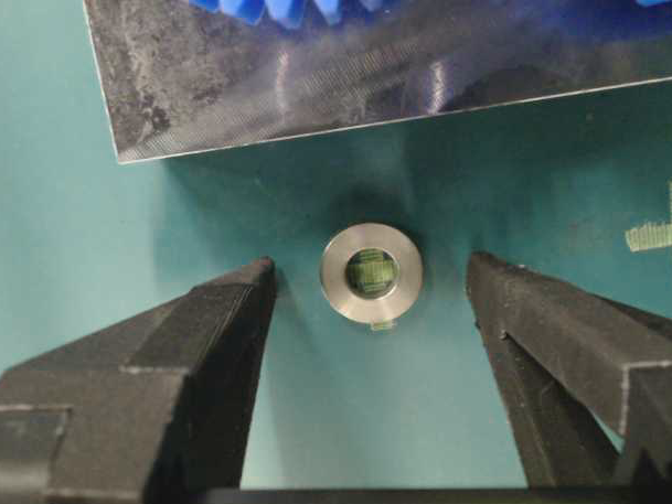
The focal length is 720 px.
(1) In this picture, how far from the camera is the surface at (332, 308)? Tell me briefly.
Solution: About 173 mm from the camera.
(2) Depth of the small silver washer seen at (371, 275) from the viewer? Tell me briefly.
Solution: 170 mm.
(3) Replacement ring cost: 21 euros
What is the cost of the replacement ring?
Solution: 21 euros
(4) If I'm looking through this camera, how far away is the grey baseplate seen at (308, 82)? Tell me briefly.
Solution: About 139 mm from the camera.
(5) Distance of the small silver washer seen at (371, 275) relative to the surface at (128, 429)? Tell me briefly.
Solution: Somewhere around 100 mm.
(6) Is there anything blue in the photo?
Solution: Yes, there are blue toothed parts along the top edge.
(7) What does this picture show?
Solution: A small silver metal ring lies on a green surface between dark gripper fingers, with a metal block and some blue toothed parts at the top.
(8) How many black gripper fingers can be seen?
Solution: There are two black gripper fingers.
